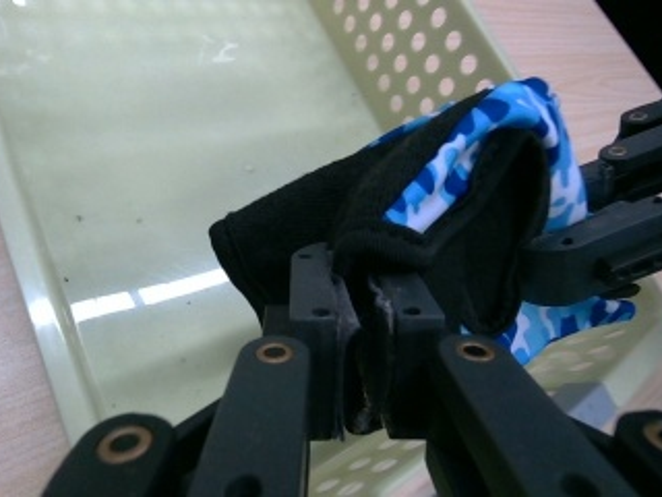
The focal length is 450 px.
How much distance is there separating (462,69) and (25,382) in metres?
0.230

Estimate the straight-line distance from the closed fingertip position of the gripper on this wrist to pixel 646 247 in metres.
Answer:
0.077

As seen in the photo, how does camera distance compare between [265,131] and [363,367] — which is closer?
[363,367]

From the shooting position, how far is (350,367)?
0.281 feet

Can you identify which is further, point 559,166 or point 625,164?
point 625,164

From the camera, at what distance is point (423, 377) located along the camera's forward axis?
7.6 cm

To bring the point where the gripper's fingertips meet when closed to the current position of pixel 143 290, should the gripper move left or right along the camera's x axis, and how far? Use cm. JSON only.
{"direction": "left", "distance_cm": 7.8}

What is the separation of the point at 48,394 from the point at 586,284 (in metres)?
0.166

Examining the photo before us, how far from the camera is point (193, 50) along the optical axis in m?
0.236

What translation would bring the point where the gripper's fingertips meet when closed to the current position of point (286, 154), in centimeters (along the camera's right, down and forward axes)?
(-2.8, -5.7, 12.3)

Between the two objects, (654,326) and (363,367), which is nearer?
(363,367)

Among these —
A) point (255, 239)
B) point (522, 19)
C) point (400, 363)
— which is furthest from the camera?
point (522, 19)

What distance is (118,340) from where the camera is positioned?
161 millimetres

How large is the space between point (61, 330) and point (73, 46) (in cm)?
17.0

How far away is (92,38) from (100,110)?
4.3cm

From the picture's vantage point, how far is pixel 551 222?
0.121 m

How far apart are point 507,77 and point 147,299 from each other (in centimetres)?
18.8

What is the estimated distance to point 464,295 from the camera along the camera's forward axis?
10.7cm

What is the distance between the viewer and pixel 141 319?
16.8 cm

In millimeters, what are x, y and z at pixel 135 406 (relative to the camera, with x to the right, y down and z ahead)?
(-69, 56, 155)

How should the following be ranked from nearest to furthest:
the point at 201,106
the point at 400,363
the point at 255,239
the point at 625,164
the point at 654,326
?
1. the point at 400,363
2. the point at 255,239
3. the point at 625,164
4. the point at 654,326
5. the point at 201,106

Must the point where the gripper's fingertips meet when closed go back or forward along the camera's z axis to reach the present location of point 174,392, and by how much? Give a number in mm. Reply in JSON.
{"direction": "forward", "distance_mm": 49}

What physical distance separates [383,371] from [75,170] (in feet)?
0.525

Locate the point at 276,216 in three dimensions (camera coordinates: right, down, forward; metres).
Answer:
(-0.014, -0.008, 0.111)

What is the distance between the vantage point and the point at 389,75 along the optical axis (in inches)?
10.25

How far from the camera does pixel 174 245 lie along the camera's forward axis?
18.7cm

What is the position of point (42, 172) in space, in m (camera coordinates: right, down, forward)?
(-0.114, -0.030, 0.171)
